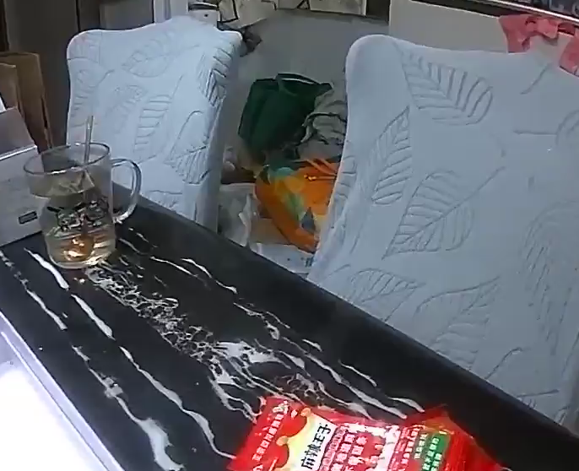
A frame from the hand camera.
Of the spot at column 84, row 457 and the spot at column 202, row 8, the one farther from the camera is the spot at column 202, row 8.
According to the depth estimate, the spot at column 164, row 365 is 369 mm from the camera.
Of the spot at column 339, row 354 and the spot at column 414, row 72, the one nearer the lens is the spot at column 339, row 354.
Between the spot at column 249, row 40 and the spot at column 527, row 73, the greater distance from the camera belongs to the spot at column 249, row 40.
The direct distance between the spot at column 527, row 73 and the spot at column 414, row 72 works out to 145 mm.
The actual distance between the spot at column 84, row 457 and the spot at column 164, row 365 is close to 102 mm.
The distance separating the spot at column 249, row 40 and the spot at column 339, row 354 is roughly 2040 mm.
